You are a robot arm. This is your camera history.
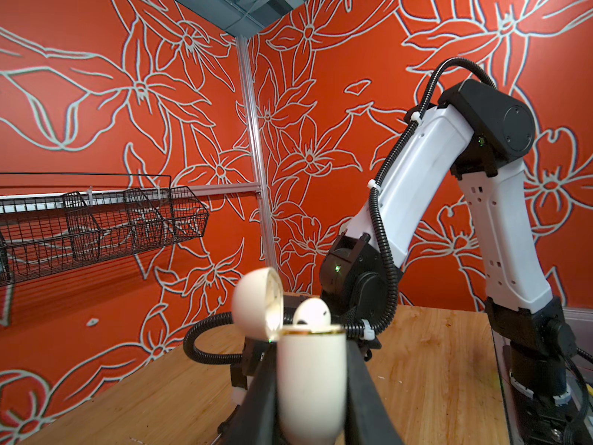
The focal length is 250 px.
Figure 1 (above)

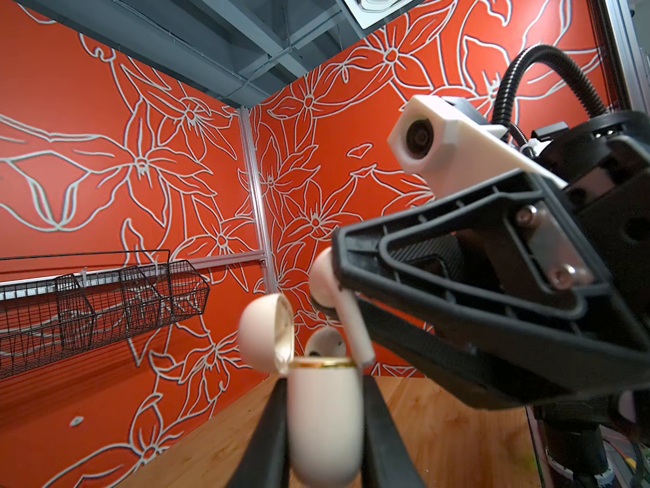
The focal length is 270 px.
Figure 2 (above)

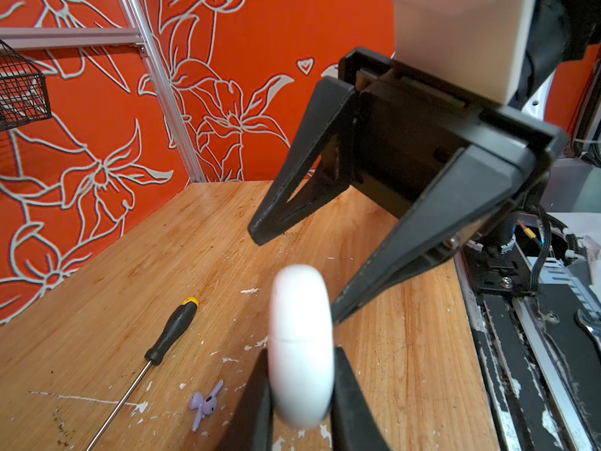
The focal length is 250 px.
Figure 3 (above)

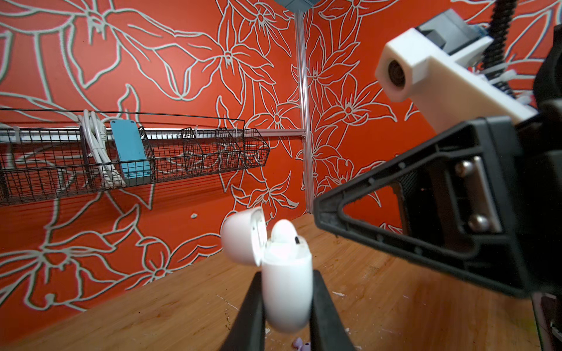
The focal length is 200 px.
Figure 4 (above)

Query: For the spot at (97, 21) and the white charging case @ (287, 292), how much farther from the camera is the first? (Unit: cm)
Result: 41.7 centimeters.
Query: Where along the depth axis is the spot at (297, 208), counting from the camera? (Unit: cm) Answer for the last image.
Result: 101.5 centimeters.
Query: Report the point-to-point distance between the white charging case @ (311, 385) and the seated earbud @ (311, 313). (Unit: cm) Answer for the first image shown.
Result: 1.8 centimeters.
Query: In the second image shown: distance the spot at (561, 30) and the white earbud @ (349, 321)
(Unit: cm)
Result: 88.1 centimeters.
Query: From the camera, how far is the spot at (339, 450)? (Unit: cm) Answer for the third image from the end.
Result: 6.8 centimeters.
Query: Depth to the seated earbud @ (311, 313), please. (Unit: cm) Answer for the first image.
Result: 8.0 centimeters.
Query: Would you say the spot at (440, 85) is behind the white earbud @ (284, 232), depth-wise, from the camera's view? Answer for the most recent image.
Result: Yes.
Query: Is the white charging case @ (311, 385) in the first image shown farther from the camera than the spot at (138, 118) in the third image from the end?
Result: No.
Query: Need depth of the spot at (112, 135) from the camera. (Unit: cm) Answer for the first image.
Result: 62.1 centimeters.
